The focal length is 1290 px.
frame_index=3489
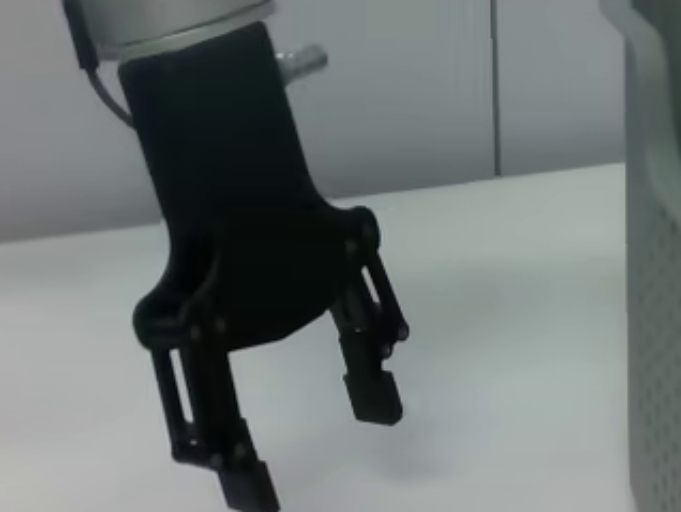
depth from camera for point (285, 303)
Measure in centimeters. approx. 41.3 centimetres
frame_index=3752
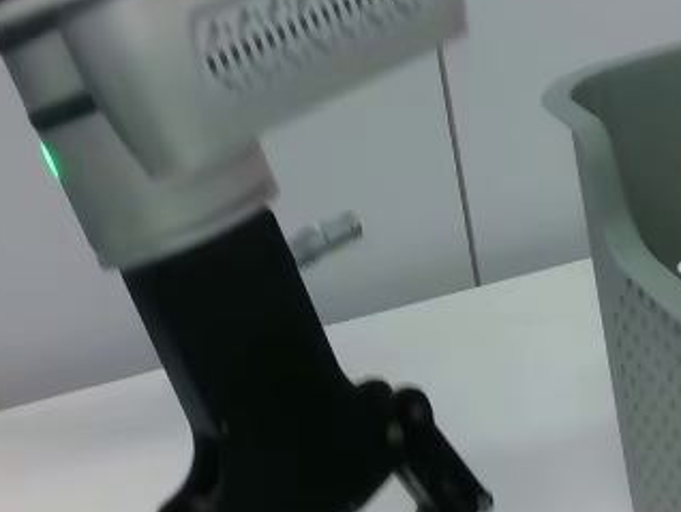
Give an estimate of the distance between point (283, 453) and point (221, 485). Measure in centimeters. approx. 2.0 centimetres
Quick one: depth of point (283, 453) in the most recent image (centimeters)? approx. 38.3 centimetres
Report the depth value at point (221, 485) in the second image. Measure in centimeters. approx. 37.9 centimetres
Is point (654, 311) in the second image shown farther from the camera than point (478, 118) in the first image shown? no
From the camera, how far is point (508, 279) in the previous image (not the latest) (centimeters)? approx. 64.5 centimetres
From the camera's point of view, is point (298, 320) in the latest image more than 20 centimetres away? yes
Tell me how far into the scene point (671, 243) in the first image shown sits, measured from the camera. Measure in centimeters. approx. 37.0 centimetres
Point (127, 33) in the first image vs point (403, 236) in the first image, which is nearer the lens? point (127, 33) in the first image
